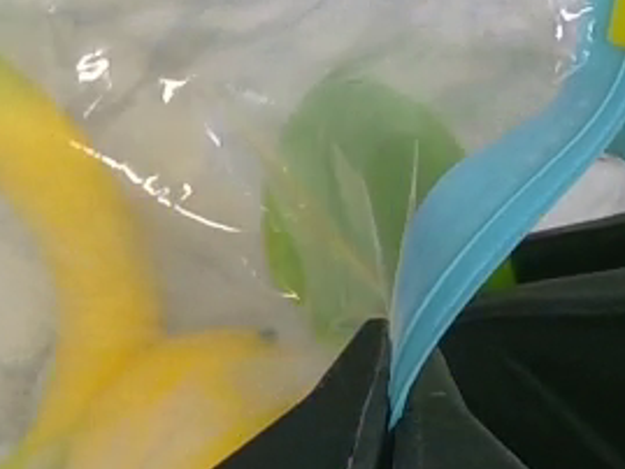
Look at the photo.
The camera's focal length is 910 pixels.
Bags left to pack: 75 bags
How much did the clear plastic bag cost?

Can't tell from the photo.

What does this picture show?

A dark gripper holds the blue edge of a clear plastic bag, with curved yellow objects and a rounded green object seen through the plastic.

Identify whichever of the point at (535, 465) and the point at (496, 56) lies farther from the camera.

the point at (496, 56)

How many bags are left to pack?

There are 75 bags left to pack.

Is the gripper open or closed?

It looks closed, pinching the blue strip.

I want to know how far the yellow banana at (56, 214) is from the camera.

33.5 cm

